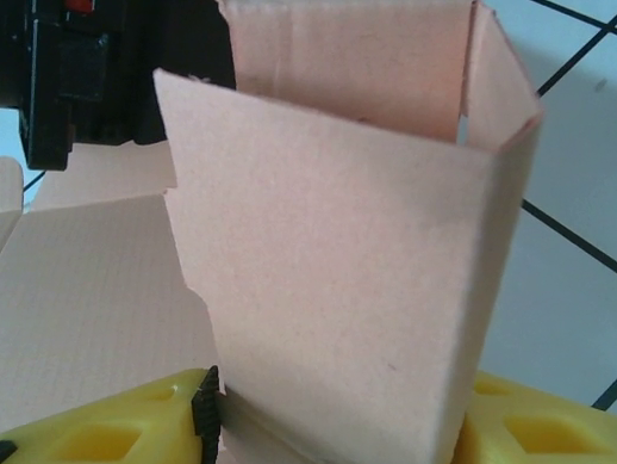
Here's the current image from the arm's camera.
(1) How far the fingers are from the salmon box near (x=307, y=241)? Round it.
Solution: The salmon box near (x=307, y=241) is 5 cm away.
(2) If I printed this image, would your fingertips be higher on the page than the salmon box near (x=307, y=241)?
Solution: No.
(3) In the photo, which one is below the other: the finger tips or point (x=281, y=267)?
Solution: The finger tips appear below point (x=281, y=267) in the photo.
